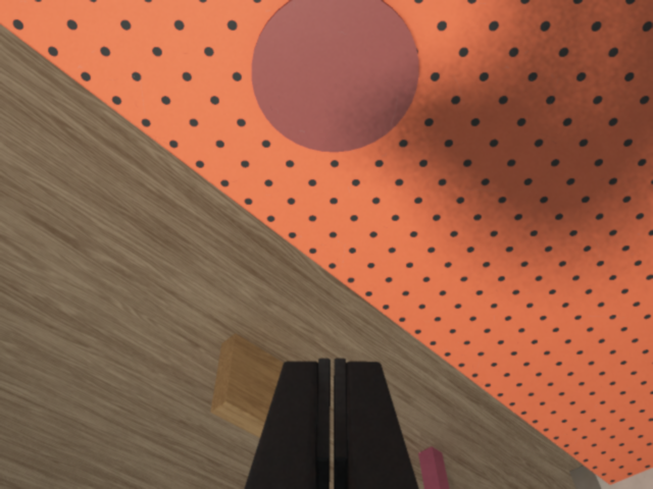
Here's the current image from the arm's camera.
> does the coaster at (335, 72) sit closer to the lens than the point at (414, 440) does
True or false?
True.
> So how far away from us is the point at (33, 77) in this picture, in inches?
49.4 in or so.
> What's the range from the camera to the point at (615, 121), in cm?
It's 37.2 cm away.
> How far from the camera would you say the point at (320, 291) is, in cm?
The camera is 168.6 cm from the point at (320, 291).
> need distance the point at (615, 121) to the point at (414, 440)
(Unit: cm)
They're about 202.4 cm apart.
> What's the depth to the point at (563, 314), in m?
The depth is 0.486 m.
